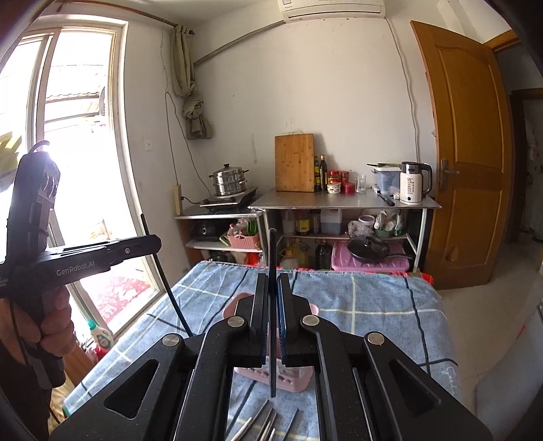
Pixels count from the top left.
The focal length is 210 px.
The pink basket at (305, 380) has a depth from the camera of 0.29 metres.
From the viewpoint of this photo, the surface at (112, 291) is 1.68 metres away.
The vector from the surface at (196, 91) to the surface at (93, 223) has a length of 2.87 metres.
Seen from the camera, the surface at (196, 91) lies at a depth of 1.51 metres.
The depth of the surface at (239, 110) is 1.54 metres.
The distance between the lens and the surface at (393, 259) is 1.19 metres.
